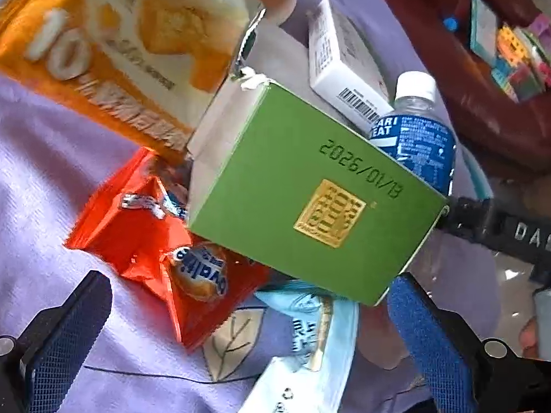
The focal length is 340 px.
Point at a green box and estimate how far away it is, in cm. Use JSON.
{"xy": [313, 199], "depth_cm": 12.4}
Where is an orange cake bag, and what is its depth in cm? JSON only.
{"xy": [112, 42], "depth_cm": 12.2}
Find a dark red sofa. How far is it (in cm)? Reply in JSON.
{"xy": [452, 4], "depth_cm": 112.2}
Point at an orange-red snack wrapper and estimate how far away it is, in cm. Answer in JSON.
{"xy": [157, 249], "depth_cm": 14.4}
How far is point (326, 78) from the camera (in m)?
0.22
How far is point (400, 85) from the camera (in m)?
0.22
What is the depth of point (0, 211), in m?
0.14
